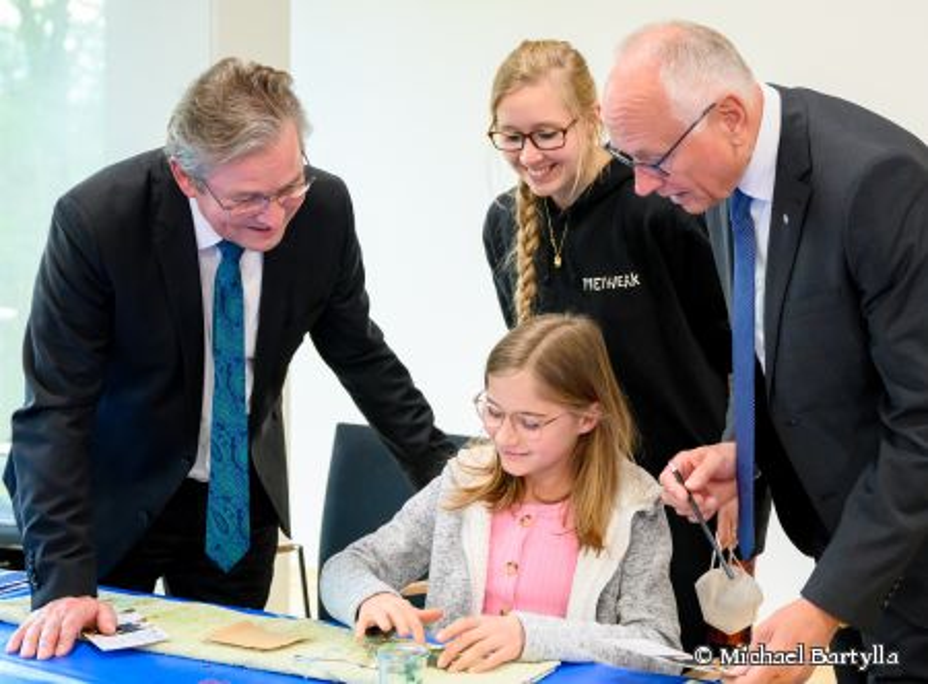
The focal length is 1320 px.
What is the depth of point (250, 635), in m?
2.09
